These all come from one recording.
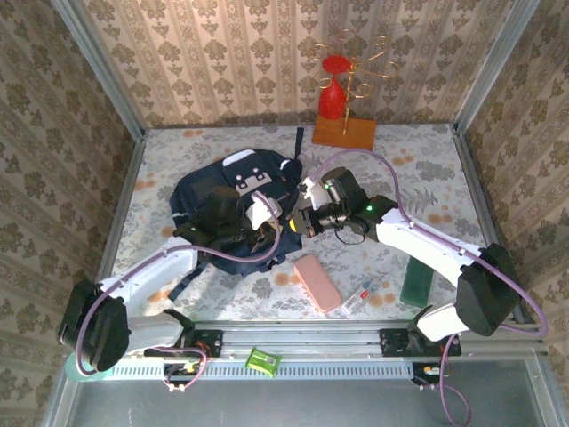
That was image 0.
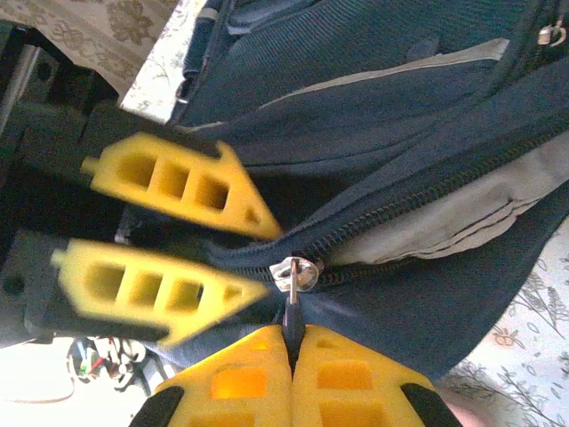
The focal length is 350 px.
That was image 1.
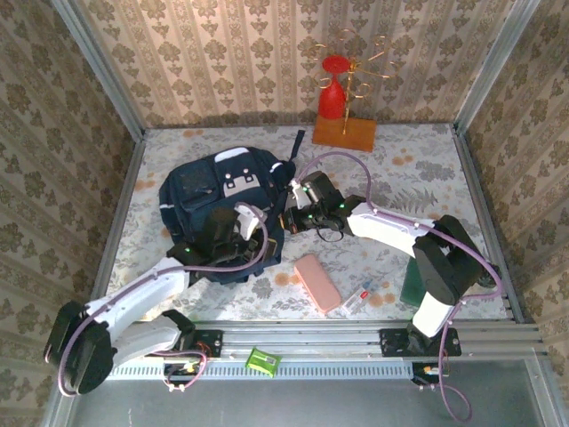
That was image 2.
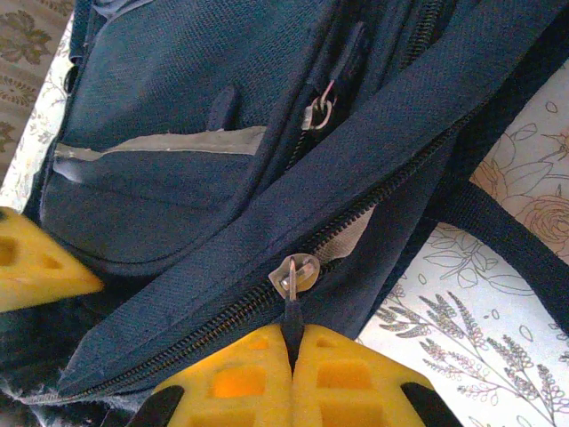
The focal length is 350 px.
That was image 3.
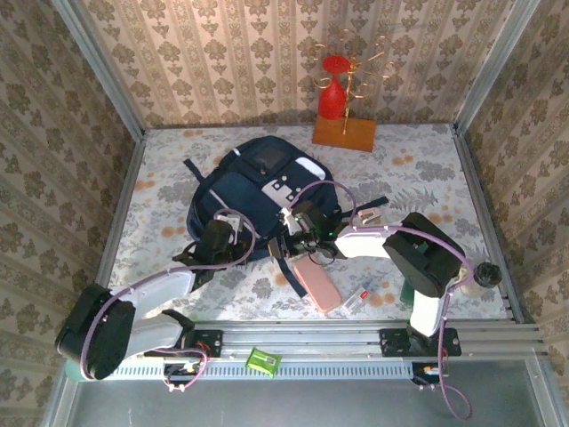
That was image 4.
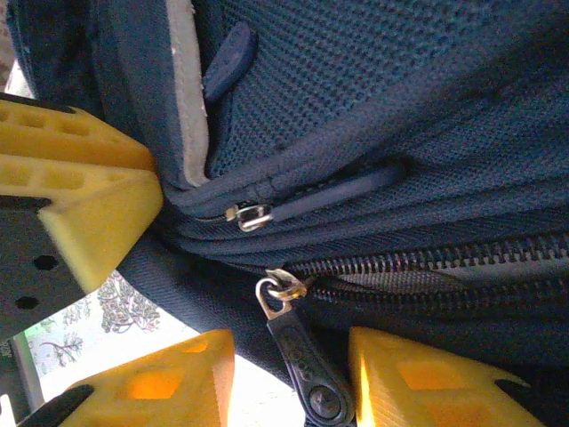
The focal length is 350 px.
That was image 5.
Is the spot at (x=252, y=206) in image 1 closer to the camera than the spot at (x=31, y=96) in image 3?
Yes

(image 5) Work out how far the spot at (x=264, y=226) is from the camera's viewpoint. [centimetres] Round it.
9

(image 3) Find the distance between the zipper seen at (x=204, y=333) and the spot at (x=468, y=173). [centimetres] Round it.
14

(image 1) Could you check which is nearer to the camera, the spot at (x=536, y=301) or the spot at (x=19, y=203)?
spot at (x=19, y=203)

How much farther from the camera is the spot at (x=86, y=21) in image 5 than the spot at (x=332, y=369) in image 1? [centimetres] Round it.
9

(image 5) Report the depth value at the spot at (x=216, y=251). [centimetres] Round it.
11

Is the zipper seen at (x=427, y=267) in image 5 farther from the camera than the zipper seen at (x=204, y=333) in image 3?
No

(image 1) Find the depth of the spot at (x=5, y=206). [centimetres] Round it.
10

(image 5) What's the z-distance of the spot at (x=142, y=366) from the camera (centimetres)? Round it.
7

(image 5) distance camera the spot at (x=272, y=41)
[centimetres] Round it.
8

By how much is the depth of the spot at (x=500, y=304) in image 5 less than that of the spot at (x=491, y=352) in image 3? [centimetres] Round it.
9

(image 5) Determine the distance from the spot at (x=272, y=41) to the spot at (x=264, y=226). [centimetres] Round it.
4

